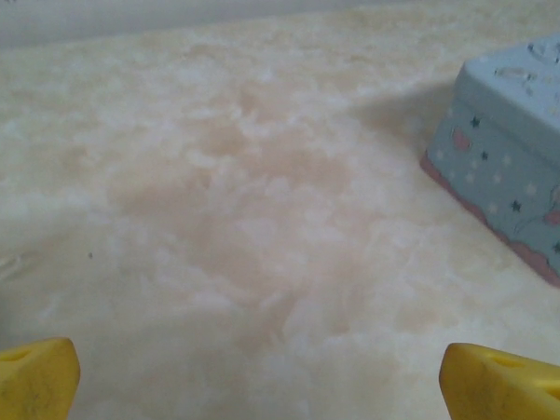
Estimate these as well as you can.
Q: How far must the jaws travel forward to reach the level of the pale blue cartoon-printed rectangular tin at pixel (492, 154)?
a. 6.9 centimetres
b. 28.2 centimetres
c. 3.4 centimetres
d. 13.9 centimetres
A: d.
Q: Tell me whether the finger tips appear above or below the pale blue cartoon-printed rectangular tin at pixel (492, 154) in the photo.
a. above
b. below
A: b.
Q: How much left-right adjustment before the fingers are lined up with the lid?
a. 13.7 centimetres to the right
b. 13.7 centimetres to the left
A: a.
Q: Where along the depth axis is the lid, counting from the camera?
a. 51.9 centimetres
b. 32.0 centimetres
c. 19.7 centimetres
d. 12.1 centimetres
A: c.
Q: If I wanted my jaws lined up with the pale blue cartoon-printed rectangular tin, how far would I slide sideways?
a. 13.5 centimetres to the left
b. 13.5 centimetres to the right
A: b.
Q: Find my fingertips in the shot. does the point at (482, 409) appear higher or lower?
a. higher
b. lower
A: b.
